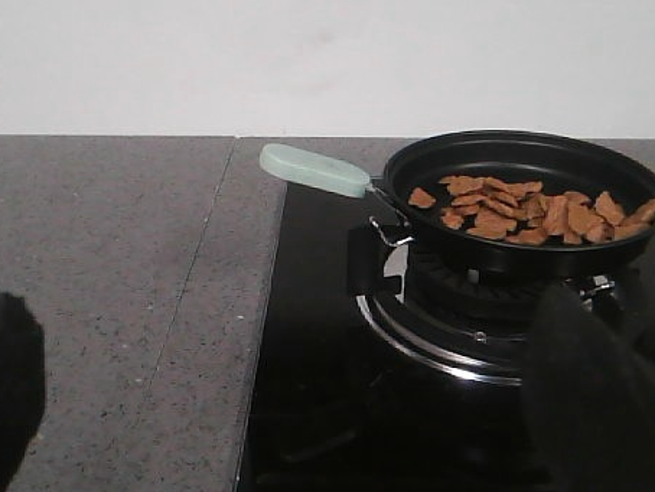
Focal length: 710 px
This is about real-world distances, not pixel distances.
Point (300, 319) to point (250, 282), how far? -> around 6.0 cm
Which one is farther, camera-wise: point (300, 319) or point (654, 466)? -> point (300, 319)
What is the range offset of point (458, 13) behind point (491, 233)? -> around 22.7 cm
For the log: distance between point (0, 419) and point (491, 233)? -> around 35.8 cm
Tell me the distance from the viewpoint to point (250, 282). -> around 50.2 cm
